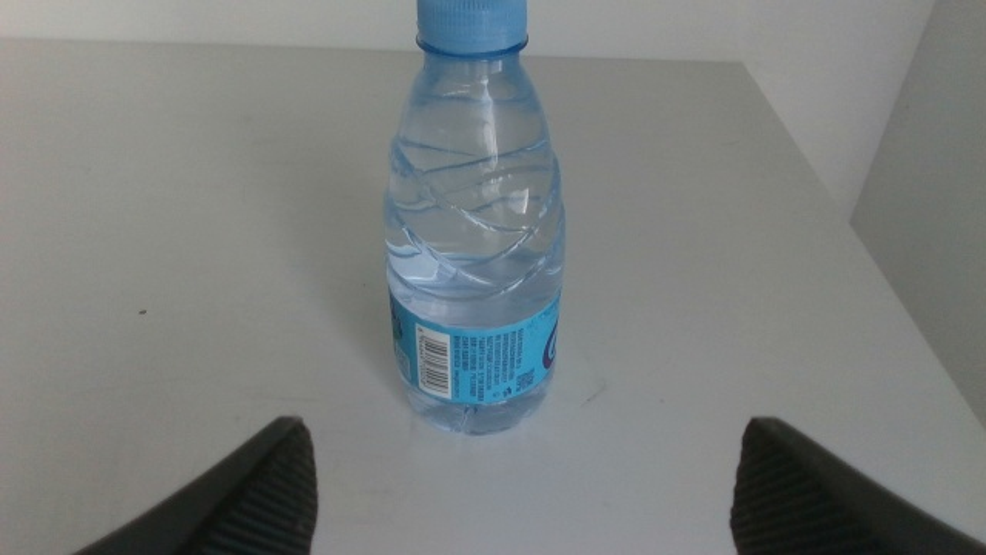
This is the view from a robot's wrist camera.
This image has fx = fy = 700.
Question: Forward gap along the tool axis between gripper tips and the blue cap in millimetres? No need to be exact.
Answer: 103 mm

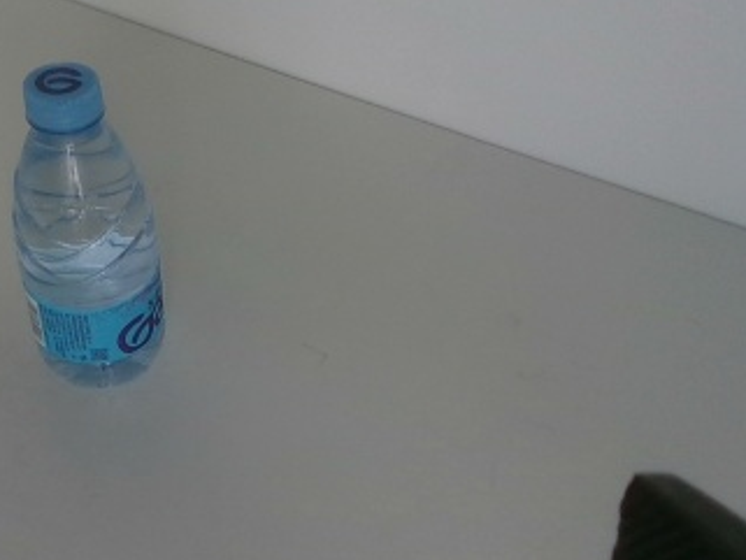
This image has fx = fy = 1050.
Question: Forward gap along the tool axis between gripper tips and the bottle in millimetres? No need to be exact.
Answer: 329 mm

